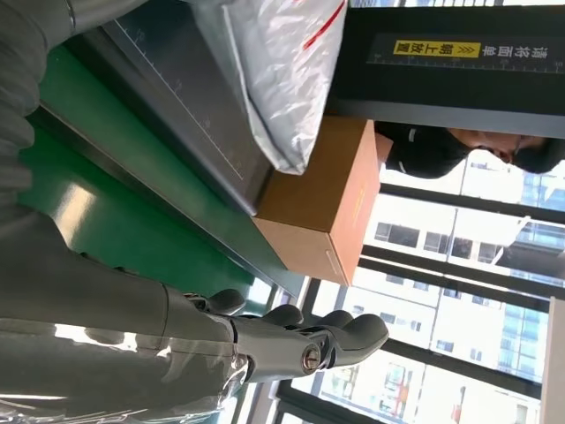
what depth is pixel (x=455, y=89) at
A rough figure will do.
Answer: 41 cm.
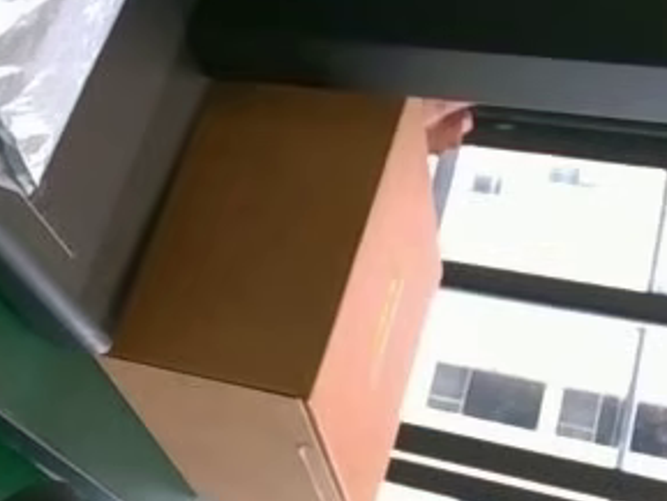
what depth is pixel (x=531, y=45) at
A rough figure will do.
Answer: 43 cm.
